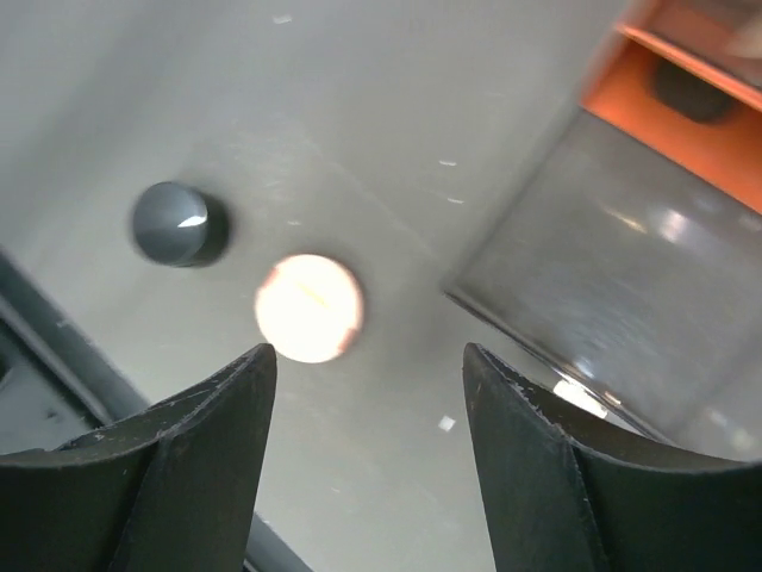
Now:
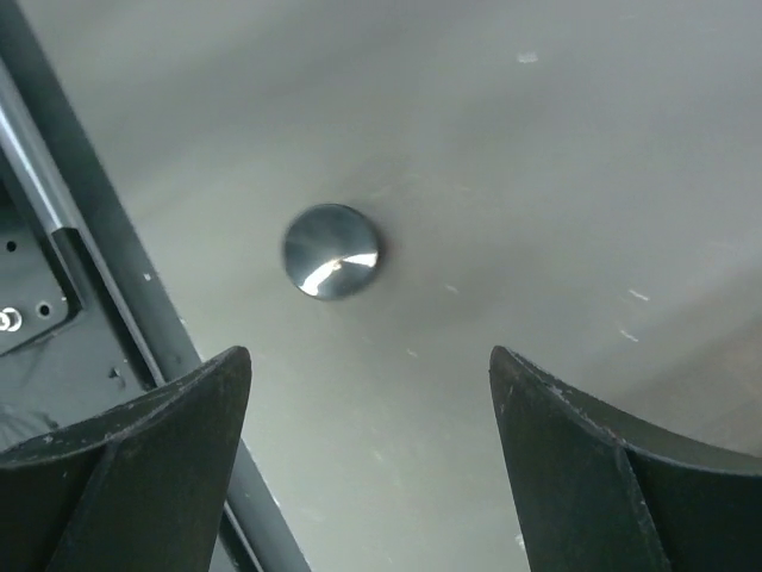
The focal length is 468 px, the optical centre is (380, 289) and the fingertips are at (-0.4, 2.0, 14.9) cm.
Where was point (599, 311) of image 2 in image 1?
[422, 191]
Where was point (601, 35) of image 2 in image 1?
out of view
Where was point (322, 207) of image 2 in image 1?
[159, 187]
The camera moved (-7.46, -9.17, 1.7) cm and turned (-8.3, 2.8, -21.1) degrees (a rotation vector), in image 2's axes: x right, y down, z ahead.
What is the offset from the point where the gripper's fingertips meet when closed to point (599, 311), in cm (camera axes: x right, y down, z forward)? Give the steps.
In image 1: (422, 191)
Lens distortion: small
Without the rotation = (422, 191) rotated by (8.3, -2.8, 21.1) degrees = (447, 138)
Parallax in y = 138 - 311 = -173 px
Pixels from centre = 138 - 289 = -151 px
Depth = (focal length * move down - pixels from centre * move ahead) / parallax = (468 * (-9.17) - (-151) * 1.7) / (-173) = (-4291.56 - (-256.7)) / (-173) = -4034.86 / (-173) = 23.3 cm
Right of the camera = (x - centre x) * depth / focal length = (599 - 380) * 23.3 / 468 = 10.9 cm
Down from the camera = (y - centre y) * depth / focal length = (311 - 289) * 23.3 / 468 = 1.1 cm
Offset = (right, down, depth) - fingertips = (10.9, 1.1, 23.3) - (-0.4, 2.0, 14.9) = (11.3, -0.9, 8.4) cm
Between the fingers? no
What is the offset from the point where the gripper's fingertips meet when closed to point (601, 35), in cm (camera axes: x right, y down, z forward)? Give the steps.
In image 1: out of view, so can't triangulate
Depth ~ 22.0 cm
Right of the camera ~ 10.5 cm
Down from the camera ~ -12.1 cm
Offset = (right, down, depth) - fingertips = (10.5, -12.1, 22.0) - (-0.4, 2.0, 14.9) = (10.9, -14.1, 7.1) cm
Between the fingers? no
